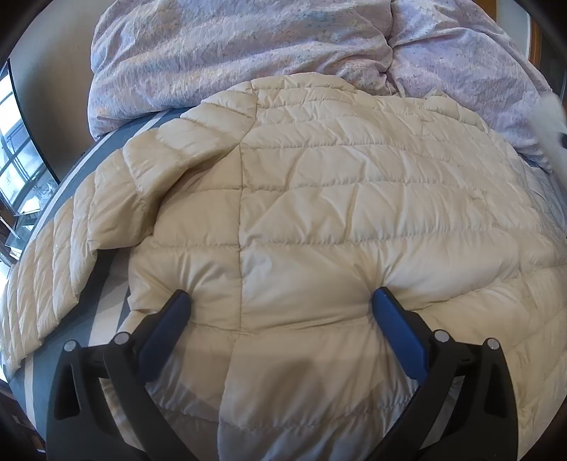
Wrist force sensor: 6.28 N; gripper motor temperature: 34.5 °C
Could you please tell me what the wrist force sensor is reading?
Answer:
6.28 N
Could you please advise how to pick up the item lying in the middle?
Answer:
Pinch the fabric gently and lift slowly.
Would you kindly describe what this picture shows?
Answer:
A cream quilted jacket is spread out on a striped surface, with a heap of soft pale lilac-grey bedding behind it.
Estimate the camera's range to the spread cream jacket at <337, 198>. Report lengths in metres.
Answer:
0.131 metres
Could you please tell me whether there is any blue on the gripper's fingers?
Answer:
Yes, there is.
